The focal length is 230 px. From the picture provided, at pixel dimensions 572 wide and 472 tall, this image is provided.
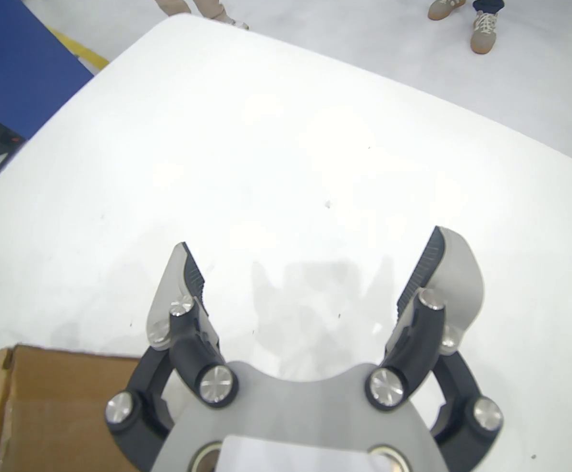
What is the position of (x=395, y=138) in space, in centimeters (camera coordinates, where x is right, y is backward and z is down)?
(12.1, -24.1, -10.7)

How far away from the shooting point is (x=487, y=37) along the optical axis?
0.968 meters

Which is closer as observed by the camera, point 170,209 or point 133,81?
point 170,209

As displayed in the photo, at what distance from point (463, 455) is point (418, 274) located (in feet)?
0.176

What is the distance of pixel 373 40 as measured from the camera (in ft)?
4.000

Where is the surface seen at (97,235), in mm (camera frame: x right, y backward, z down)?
(-231, -280, -1)

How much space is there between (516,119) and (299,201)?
1.278 meters

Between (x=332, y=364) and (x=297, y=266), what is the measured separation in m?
0.086

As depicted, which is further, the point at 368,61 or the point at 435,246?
the point at 368,61

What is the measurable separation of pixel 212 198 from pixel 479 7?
1.698 m

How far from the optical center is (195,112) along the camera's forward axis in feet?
1.044

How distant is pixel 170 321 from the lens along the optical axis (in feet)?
0.267

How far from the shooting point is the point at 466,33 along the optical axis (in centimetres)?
109.6

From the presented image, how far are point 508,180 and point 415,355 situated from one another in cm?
24.3

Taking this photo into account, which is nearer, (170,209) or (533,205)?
(533,205)

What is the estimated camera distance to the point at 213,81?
33.3 centimetres

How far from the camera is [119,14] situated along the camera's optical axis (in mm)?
2023

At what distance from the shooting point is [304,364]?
0.628ft

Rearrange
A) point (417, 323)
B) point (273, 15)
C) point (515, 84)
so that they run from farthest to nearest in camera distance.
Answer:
point (273, 15)
point (515, 84)
point (417, 323)

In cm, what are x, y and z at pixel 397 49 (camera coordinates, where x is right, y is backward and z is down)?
(61.6, -115.7, -102.3)

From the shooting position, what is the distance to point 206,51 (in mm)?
364

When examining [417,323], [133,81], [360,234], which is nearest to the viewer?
[417,323]

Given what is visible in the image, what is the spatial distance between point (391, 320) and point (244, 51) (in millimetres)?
421
